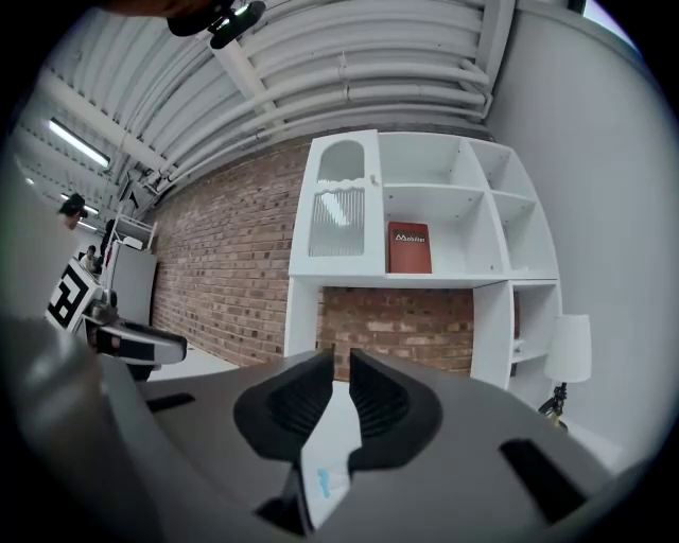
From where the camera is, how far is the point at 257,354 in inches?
32.03

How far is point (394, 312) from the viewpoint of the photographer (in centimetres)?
71.6

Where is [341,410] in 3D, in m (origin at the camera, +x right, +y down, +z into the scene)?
(-0.008, 0.552, 0.513)

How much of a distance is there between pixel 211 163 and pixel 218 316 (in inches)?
70.53

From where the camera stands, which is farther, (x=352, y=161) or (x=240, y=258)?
(x=240, y=258)

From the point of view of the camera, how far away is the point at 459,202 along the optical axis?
0.529m

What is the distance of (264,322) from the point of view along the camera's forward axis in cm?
84.5

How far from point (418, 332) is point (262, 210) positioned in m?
1.221

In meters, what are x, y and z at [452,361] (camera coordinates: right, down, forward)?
(0.512, 0.423, 0.607)

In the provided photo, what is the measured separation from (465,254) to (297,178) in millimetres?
1129

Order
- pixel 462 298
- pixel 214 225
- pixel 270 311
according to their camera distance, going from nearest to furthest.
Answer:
pixel 462 298 → pixel 270 311 → pixel 214 225

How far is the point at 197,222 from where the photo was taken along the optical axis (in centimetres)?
124.5

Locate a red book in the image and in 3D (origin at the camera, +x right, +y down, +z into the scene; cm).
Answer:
[411, 247], at (27.6, -9.4, 61.8)

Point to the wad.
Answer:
[326,478]

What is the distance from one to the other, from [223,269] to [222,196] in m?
0.770

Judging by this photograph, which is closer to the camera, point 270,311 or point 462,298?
point 462,298

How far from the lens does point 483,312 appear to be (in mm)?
500

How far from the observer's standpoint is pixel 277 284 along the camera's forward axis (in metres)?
0.877

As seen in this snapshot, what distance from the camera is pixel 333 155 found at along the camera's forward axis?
1.919 feet
